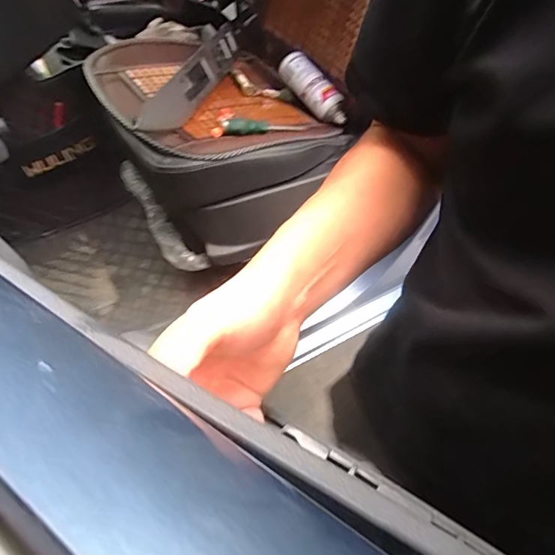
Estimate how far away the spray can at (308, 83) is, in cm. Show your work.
Edge pixels: (284, 57), (345, 123)
Actual span: about 19.3 cm
Span in the image = sqrt((345 - 284)^2 + (123 - 57)^2) = 90 px
Focal length: about 440 px
Distance = focal length * actual span / span in the image = 440 * 19.3 / 90 = 94.4 cm
